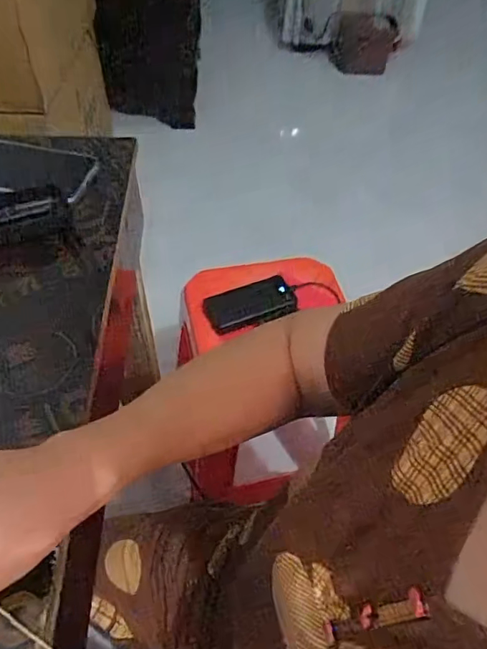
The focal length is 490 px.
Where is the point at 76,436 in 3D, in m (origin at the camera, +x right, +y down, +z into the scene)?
(-0.104, 0.070, 0.298)

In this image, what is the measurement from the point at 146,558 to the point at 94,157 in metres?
0.455

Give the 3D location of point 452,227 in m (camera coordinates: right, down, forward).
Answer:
(0.494, -0.228, 1.180)

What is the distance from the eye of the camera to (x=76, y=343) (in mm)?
402

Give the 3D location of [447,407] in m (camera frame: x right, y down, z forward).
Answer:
(0.099, 0.041, 0.239)

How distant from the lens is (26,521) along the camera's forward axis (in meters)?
0.253

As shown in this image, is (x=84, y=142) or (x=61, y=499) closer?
(x=61, y=499)

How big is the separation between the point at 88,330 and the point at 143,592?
1.040 feet

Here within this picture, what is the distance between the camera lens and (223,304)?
34.23 inches

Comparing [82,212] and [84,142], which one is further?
[84,142]

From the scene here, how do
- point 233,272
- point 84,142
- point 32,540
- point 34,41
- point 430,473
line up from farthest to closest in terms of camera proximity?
point 233,272, point 34,41, point 84,142, point 32,540, point 430,473

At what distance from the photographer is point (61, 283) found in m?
0.441

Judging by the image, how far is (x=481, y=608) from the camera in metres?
0.176

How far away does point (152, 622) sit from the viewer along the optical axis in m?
0.514

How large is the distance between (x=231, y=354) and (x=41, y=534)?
17.6cm

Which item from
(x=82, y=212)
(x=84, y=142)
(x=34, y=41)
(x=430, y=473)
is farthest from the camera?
(x=34, y=41)

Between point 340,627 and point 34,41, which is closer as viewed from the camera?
point 340,627

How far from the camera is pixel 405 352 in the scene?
0.294 metres

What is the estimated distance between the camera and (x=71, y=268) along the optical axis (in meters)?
0.453

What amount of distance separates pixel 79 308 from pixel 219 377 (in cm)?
15.5

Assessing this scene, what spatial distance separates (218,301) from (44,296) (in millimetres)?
463

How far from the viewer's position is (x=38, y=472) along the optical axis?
0.271 meters

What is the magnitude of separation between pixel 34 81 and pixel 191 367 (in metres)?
0.650
